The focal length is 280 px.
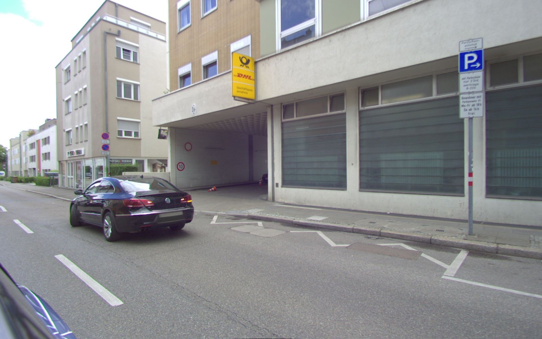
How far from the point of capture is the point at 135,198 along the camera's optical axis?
5.82 m

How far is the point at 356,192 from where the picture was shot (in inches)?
372

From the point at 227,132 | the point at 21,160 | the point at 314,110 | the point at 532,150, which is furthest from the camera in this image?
the point at 21,160

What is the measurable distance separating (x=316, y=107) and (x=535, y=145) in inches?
242

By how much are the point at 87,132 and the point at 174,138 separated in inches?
341

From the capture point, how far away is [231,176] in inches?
848

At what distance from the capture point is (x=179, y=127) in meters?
17.7

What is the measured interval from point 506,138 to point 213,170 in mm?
16554

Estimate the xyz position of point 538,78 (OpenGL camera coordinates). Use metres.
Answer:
(6.28, 2.03, -6.52)

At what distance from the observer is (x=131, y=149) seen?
2090 cm

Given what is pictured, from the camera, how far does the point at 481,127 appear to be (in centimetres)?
721

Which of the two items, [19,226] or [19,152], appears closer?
[19,226]

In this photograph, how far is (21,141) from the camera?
241 ft

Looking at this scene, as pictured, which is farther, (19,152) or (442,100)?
(19,152)

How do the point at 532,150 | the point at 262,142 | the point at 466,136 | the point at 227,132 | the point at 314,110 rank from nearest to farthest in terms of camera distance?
the point at 532,150 → the point at 466,136 → the point at 314,110 → the point at 227,132 → the point at 262,142

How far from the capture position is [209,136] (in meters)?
20.1

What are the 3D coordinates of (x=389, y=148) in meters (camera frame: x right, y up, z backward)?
(3.80, 0.60, -8.76)

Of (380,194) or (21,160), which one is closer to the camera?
(380,194)

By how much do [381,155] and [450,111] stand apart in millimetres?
2216

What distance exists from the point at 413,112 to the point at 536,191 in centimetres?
339

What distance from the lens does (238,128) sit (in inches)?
729

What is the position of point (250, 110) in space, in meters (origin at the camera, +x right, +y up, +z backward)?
(-0.74, 2.59, -12.89)

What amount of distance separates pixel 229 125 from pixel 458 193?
12.6 metres
